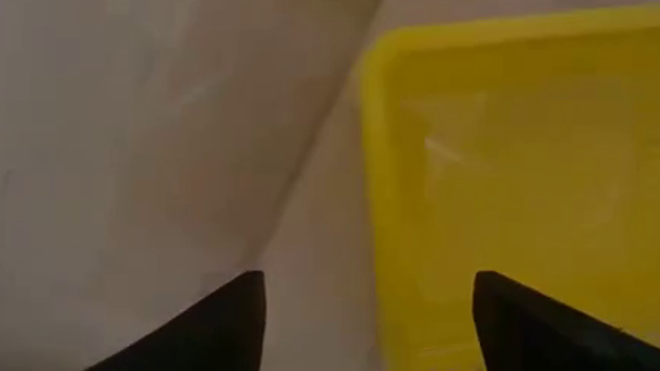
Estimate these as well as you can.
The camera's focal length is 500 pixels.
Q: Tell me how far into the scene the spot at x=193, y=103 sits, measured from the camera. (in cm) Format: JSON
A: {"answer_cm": 14.0}
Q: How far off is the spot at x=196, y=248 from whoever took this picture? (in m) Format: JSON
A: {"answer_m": 0.148}
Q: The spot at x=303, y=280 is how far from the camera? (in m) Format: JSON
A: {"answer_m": 0.159}
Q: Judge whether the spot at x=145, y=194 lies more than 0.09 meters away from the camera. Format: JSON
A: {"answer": true}
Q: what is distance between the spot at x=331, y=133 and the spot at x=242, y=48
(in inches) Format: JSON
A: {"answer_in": 1.4}
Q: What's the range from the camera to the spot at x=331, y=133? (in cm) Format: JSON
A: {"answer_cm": 15.1}
